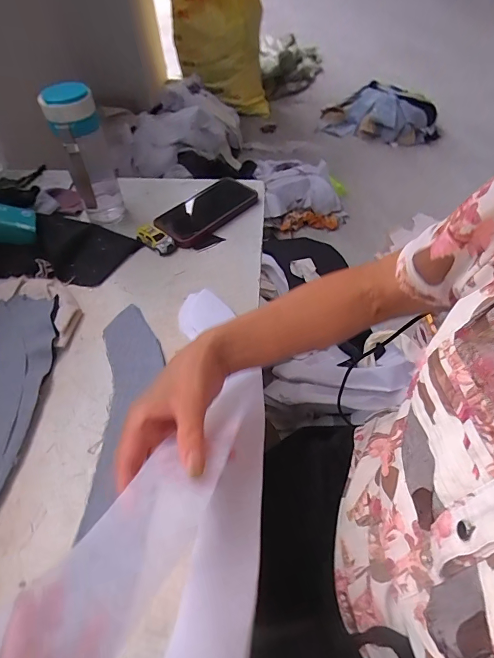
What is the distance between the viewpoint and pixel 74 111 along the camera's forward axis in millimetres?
491

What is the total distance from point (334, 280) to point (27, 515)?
366mm

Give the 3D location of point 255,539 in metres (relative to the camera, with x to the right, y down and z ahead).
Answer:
(0.007, 0.180, 0.334)

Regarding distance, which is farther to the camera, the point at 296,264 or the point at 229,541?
the point at 296,264

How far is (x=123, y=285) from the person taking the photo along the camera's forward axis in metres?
0.538

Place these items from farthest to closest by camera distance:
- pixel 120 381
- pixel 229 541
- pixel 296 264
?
pixel 296 264 > pixel 120 381 > pixel 229 541

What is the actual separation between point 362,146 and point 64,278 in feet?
4.497

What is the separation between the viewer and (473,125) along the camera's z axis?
4.872 feet

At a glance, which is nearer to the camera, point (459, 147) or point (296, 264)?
point (296, 264)

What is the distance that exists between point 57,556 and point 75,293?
0.316m

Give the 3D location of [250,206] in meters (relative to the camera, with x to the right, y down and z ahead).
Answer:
(0.006, -0.197, 0.632)

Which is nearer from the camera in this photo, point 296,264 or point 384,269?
point 384,269

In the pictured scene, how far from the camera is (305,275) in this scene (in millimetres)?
994

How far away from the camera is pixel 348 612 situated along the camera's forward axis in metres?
0.369

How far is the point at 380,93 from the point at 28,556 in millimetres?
1777

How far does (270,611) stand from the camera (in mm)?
407

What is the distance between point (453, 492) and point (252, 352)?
0.607 ft

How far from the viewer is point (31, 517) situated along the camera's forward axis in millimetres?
361

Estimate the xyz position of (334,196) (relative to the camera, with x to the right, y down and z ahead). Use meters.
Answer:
(0.288, -0.435, 1.287)

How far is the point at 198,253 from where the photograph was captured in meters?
0.576

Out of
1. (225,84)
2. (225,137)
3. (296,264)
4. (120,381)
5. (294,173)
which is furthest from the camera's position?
(225,84)

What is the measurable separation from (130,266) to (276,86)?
1.605m

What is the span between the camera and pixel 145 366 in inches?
17.76
